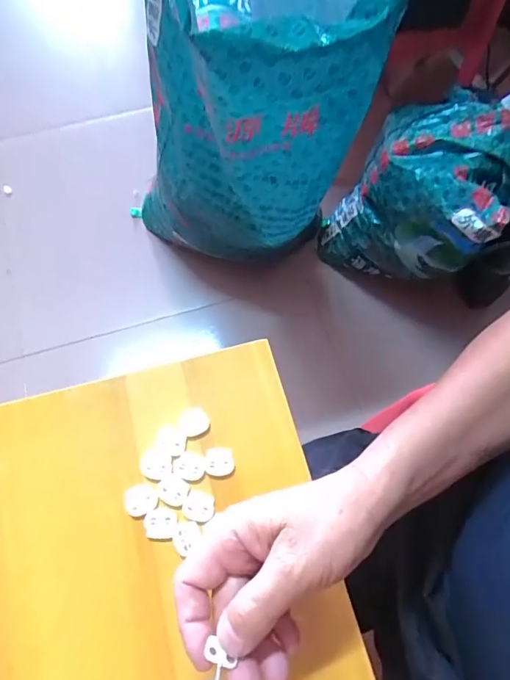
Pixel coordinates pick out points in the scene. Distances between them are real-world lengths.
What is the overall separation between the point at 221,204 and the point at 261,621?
656 mm

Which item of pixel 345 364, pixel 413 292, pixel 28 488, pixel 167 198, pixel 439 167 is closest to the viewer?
pixel 28 488

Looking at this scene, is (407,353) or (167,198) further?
(407,353)

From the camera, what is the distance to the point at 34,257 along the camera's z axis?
116.3 cm

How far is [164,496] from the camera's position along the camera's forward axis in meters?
0.34

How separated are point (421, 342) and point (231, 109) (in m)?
0.78

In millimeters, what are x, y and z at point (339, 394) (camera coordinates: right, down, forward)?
(201, 131, 1099)

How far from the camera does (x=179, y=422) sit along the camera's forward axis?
1.177ft

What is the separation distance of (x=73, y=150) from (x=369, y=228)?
747mm

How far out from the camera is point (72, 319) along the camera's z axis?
1245mm

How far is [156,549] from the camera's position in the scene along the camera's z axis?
33.8cm

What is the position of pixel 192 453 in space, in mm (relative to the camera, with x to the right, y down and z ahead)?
(-47, 86, 350)

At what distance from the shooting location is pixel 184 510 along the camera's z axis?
1.094 feet

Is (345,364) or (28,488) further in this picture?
(345,364)

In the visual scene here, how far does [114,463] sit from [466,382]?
266 mm

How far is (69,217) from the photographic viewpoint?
3.698 ft

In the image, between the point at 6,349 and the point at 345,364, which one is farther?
the point at 6,349

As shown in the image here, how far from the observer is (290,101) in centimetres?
52.2

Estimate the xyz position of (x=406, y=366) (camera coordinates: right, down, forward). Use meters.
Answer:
(0.365, 0.065, 1.111)

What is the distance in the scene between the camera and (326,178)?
0.67 meters

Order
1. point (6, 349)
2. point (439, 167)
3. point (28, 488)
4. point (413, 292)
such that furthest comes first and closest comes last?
point (6, 349)
point (413, 292)
point (439, 167)
point (28, 488)

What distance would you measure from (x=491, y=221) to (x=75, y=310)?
3.304ft

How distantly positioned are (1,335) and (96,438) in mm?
1040
